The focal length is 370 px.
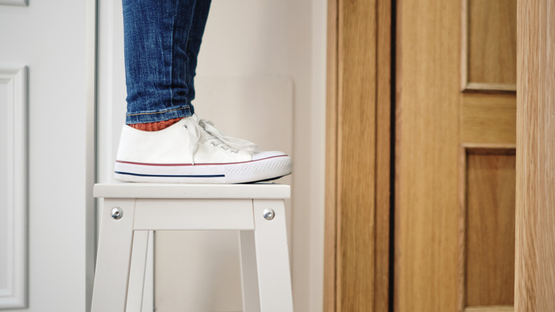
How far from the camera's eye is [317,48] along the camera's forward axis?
915 millimetres

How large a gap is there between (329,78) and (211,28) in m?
0.31

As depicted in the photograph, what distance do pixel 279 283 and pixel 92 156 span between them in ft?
2.08

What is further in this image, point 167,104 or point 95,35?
point 95,35

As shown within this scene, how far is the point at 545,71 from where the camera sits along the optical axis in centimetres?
25

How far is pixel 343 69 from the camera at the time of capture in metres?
0.80

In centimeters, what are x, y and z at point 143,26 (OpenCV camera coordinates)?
(-18, -18, 50)

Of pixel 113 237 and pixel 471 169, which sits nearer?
pixel 113 237

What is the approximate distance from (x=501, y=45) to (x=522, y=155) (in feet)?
2.14

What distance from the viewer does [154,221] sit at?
47 cm

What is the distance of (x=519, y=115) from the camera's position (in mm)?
276

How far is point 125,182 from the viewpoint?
1.69ft

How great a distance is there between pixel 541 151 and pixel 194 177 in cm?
39

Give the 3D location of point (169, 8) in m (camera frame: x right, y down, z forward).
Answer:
(-0.14, -0.20, 0.49)

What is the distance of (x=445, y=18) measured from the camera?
0.77m

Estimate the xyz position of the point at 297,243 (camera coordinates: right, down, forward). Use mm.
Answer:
(50, 218, 909)

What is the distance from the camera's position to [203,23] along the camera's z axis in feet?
1.93

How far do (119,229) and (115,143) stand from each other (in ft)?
1.52

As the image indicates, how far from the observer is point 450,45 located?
30.4 inches

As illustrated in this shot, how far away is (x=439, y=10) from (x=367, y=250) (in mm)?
536

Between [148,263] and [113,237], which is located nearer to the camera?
[113,237]
